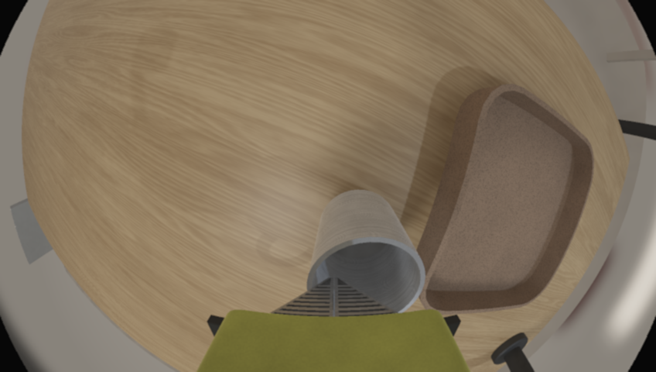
From the lens, the surface at (497,126) is about 16 cm away.
The tray at (503,203) and the mug at (369,260) sit about 16 cm from each other.
Checking the surface at (364,282) against the surface at (250,280), the one with less depth is the surface at (364,282).
Seen from the camera, the tray at (503,203) lies at a depth of 18 cm.
The picture puts the mug at (369,260) at a depth of 20 cm.
